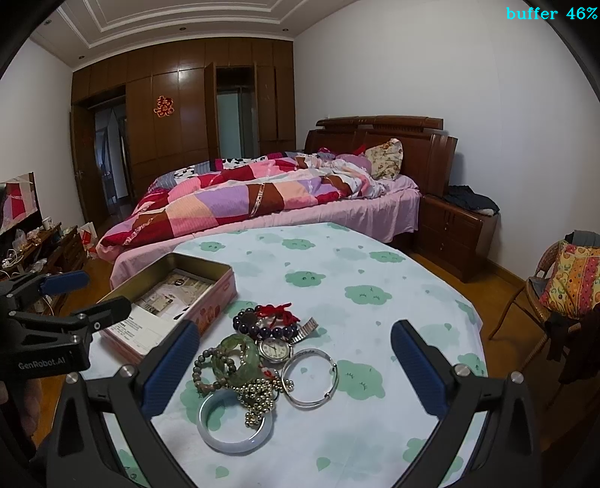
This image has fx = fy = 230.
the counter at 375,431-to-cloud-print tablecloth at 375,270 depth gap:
0.226 m
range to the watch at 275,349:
0.240 m
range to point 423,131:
1.445 m
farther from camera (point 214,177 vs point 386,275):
point 214,177
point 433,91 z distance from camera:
1.250 m
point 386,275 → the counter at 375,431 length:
0.259 m
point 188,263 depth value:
0.375 m
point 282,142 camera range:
3.344 m
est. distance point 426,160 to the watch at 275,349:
1.738 m
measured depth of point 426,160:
1.391 m
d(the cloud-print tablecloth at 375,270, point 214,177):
1.127 m
